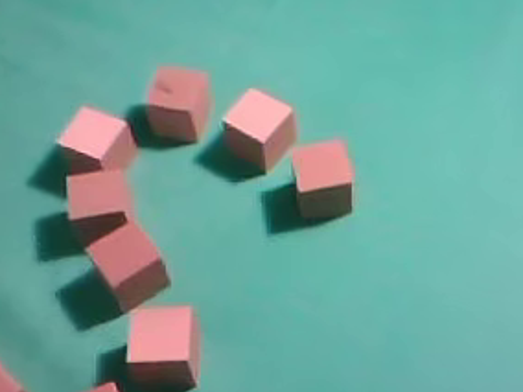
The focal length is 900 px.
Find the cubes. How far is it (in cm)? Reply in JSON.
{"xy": [129, 262], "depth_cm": 47.2}
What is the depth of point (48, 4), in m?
0.647
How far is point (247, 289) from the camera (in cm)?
49.1
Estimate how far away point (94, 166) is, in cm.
52.4
